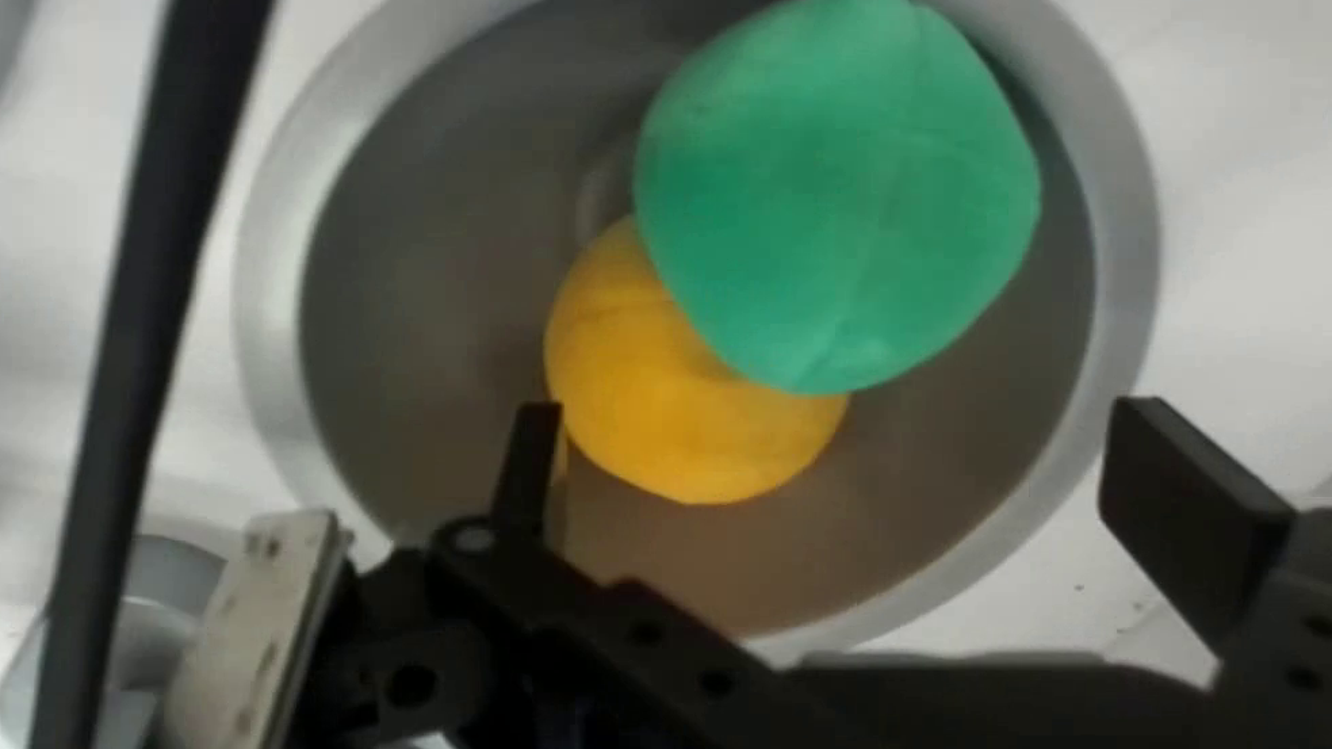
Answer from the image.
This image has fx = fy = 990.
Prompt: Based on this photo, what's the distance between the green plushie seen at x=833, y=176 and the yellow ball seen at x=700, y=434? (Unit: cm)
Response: I get 5.9 cm.

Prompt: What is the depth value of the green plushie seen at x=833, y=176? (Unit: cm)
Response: Close to 14.2 cm.

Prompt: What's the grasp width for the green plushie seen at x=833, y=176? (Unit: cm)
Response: My estimate is 5.9 cm.

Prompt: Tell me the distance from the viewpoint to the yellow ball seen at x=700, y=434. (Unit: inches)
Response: Roughly 7.1 in from the viewpoint.

